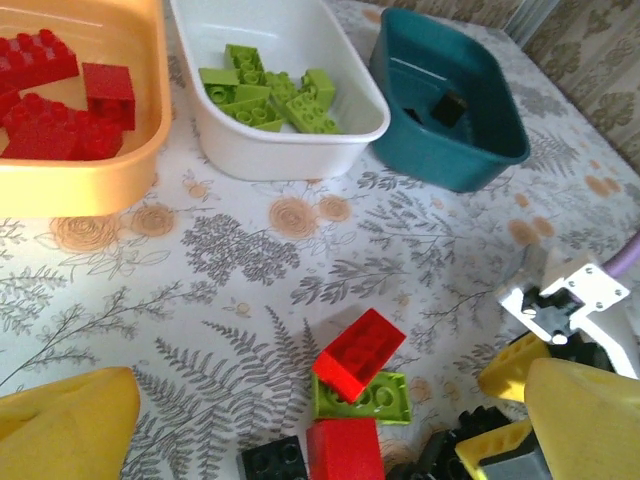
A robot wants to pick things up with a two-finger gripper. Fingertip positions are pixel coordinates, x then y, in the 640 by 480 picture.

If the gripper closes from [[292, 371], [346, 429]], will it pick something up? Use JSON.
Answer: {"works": false, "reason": "blocked"}

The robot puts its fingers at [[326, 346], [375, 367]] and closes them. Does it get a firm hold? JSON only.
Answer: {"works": false, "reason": "too_narrow"}

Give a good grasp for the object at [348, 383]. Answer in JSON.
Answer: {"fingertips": [[324, 326], [381, 388]]}

